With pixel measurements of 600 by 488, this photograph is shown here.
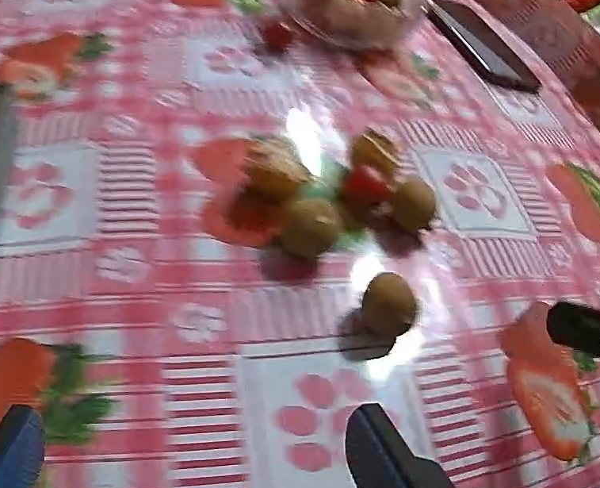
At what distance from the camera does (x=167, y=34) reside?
317 mm

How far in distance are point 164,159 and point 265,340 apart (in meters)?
0.109

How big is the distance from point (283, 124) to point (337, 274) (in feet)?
0.340

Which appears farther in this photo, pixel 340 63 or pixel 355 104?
pixel 340 63

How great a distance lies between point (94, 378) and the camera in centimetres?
15.9

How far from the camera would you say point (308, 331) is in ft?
0.642

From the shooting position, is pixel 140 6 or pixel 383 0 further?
pixel 383 0

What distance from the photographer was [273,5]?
15.12 inches

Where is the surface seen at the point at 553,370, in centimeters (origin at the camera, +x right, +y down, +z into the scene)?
(13.1, 5.8, 21.6)

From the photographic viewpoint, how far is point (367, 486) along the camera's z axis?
0.097 m

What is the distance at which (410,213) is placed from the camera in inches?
9.21

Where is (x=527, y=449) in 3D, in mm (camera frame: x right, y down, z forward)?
(105, 85, 185)

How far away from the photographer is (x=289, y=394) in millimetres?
176

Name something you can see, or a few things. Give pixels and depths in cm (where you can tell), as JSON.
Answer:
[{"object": "small red fruit", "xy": [365, 182], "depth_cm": 23.6}, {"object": "pink strawberry-print tablecloth", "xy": [286, 347], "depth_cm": 18.8}, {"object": "clear bowl", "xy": [353, 18]}]

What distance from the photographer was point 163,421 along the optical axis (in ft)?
0.515

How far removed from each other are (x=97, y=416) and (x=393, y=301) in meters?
0.120

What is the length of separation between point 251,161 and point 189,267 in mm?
58

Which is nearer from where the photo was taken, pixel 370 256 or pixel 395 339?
pixel 395 339
